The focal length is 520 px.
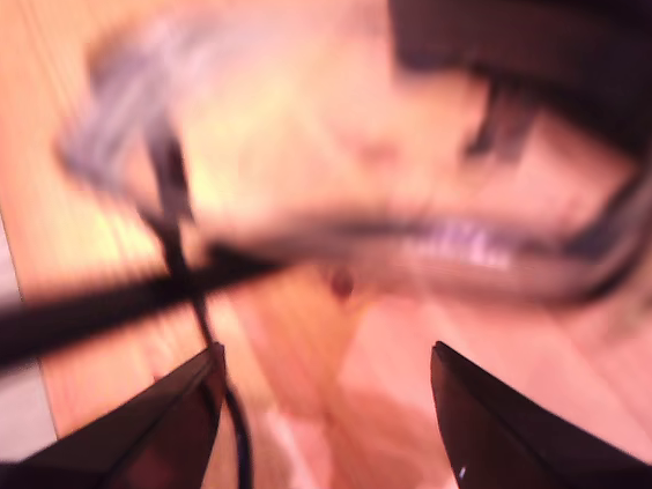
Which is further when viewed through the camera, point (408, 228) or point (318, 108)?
point (318, 108)

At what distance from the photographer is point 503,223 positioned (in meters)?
0.302

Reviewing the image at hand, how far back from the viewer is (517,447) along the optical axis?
8.7 cm

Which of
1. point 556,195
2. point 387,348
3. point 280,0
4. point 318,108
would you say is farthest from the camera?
point 280,0

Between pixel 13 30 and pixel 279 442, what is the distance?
0.344m

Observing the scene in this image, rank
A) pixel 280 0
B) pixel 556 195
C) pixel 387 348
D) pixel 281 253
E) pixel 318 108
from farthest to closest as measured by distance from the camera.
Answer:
pixel 280 0
pixel 318 108
pixel 556 195
pixel 281 253
pixel 387 348

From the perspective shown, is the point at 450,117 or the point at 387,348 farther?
the point at 450,117

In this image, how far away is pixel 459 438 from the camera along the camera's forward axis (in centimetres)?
11.1

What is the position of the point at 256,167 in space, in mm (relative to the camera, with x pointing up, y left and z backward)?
(47, 42, -315)

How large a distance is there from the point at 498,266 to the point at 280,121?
162 millimetres

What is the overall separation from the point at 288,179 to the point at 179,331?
11.1 cm

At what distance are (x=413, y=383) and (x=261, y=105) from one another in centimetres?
20.3

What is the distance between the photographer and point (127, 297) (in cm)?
25.9

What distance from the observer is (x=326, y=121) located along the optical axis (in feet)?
1.117

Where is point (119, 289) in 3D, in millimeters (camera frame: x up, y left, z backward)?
(-23, 103, -262)

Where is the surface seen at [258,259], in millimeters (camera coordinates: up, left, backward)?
(-8, 36, -278)

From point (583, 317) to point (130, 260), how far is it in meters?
0.236

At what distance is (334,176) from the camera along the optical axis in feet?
1.032

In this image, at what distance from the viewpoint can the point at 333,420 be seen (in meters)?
0.233

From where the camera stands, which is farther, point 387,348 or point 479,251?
point 479,251

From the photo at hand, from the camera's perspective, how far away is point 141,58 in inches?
14.32

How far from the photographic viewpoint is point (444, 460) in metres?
0.226

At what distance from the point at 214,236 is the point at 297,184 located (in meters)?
0.060
